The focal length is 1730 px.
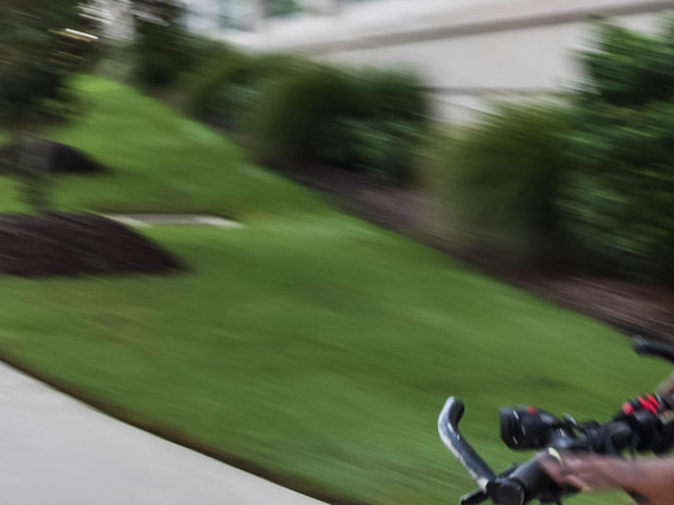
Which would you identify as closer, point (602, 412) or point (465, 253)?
point (602, 412)

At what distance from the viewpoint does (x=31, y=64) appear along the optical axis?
11839mm

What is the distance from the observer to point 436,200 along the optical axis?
12.4 metres

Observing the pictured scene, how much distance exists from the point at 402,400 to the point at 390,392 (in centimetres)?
16

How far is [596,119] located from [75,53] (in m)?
3.78

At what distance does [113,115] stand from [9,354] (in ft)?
46.3

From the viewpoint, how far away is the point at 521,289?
35.7 ft

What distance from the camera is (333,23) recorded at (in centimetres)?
2334

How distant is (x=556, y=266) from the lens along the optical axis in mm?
11271

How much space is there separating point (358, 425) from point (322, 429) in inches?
6.8

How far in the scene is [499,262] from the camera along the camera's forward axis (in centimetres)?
1154

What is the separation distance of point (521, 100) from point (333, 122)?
12.4 ft

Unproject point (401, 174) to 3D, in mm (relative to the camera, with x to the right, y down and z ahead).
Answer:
(618, -749, 16637)

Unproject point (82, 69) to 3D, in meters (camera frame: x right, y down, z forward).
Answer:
(-1.69, -1.24, 12.09)

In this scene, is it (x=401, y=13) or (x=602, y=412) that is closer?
(x=602, y=412)

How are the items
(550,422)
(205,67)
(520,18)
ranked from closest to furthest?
(550,422), (520,18), (205,67)

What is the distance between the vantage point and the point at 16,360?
849cm

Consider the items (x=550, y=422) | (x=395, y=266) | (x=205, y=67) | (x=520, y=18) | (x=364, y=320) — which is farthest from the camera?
(x=205, y=67)

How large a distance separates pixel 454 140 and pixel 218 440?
5.51 metres

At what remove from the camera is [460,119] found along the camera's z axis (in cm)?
1732

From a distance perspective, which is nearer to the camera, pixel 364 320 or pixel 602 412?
pixel 602 412

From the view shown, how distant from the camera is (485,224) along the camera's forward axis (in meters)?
11.5

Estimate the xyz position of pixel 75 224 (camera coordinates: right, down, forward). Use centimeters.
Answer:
(-171, -18, 1187)
